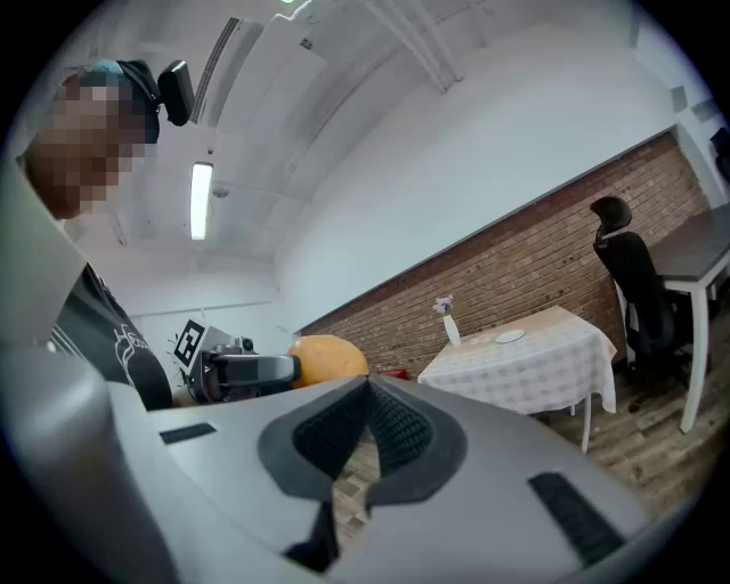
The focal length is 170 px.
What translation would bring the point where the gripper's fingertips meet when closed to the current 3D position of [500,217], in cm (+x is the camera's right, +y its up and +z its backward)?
(94.4, 56.8, -87.2)

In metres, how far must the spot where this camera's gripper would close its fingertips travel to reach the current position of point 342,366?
0.066

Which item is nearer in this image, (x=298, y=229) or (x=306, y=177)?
(x=306, y=177)

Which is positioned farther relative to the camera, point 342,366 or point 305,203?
point 305,203

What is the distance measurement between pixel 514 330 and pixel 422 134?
1782 millimetres

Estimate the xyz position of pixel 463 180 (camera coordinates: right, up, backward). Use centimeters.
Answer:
(75.3, 85.3, -110.3)

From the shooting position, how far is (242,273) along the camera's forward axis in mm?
3035

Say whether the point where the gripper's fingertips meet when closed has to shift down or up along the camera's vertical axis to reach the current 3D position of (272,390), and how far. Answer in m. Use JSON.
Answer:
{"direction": "down", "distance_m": 0.069}

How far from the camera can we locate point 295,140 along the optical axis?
1.575 metres

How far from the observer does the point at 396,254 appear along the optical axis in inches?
61.69

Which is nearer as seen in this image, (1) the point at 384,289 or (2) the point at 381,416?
(2) the point at 381,416

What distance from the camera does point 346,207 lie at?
1950mm

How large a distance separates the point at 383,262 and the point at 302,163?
1709 mm

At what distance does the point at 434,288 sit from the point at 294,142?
2273 mm

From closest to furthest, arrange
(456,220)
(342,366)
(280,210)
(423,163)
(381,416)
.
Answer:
(381,416) → (342,366) → (456,220) → (423,163) → (280,210)

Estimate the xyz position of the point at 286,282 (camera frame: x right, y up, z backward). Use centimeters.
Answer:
(-153.8, 15.9, -314.8)

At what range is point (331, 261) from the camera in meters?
2.205

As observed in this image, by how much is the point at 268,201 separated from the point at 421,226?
228.7cm

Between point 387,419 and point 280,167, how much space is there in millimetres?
2671

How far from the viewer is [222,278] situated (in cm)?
273.8

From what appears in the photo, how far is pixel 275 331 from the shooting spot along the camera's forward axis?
3.116 metres

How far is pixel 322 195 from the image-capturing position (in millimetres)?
2258

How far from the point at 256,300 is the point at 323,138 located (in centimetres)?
297.7

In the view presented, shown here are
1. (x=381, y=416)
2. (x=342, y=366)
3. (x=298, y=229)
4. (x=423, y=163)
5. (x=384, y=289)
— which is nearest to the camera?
(x=381, y=416)

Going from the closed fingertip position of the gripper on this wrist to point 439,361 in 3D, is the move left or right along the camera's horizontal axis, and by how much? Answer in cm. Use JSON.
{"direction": "right", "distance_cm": 43.7}

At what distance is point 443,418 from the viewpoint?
0.058 meters

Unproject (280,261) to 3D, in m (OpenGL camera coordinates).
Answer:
(-1.794, 0.597, -3.330)
